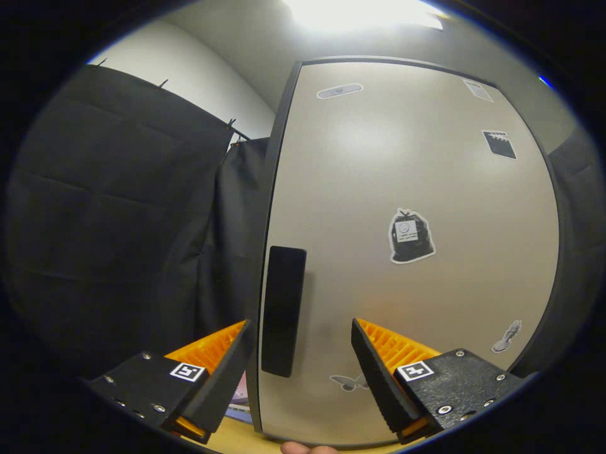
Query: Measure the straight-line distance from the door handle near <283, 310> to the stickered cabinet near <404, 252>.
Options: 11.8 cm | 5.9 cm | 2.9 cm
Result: 11.8 cm
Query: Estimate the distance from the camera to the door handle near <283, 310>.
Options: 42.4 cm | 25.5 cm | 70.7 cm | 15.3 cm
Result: 15.3 cm
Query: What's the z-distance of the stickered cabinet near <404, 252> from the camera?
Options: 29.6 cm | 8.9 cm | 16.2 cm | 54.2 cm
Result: 16.2 cm
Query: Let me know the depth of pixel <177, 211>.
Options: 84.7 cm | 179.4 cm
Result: 84.7 cm
